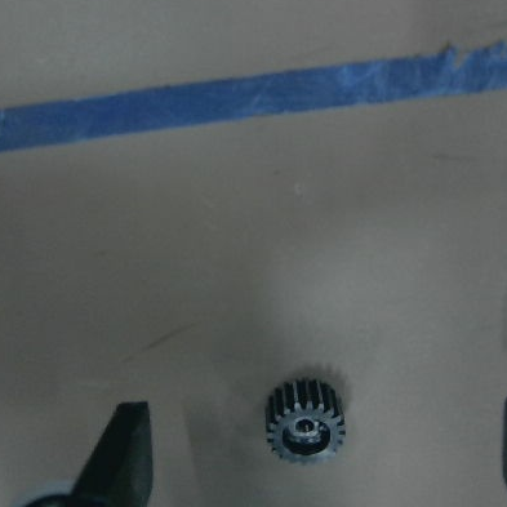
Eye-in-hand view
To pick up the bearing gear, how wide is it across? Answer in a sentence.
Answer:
The bearing gear measures 2.1 cm across.
